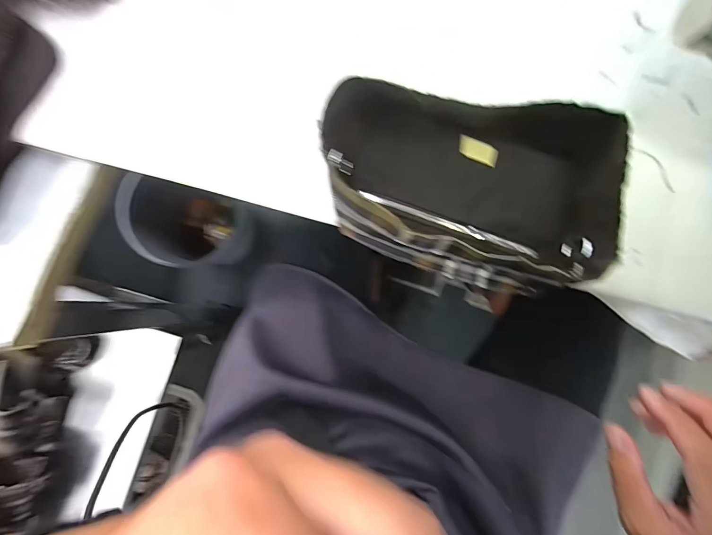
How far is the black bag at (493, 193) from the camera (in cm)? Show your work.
Opposite edges: (322, 150), (629, 150)
Actual span: about 23.5 cm
Span in the image = 629 - 322 = 307 px
Focal length: about 360 px
Depth = focal length * actual span / span in the image = 360 * 23.5 / 307 = 27.6 cm
